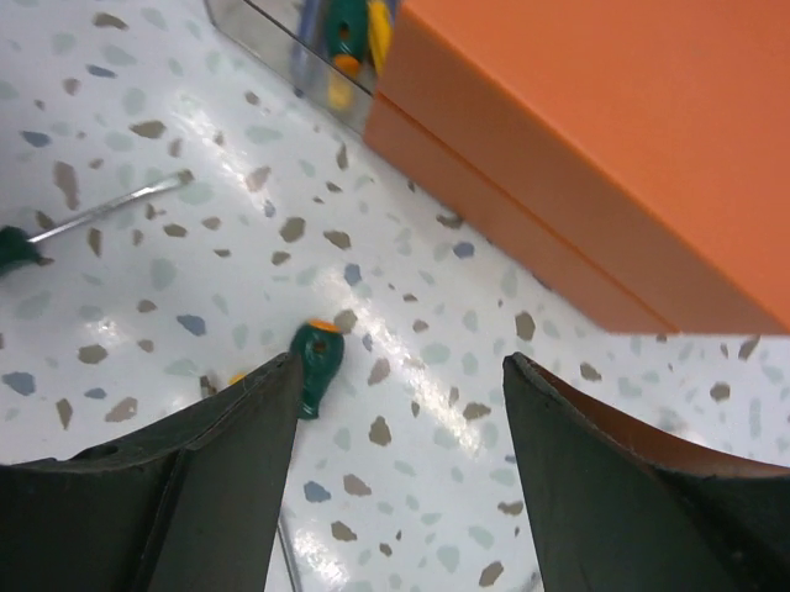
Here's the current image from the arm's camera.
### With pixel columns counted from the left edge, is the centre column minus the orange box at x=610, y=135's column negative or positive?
negative

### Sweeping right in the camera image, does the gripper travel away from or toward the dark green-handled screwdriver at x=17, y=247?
away from

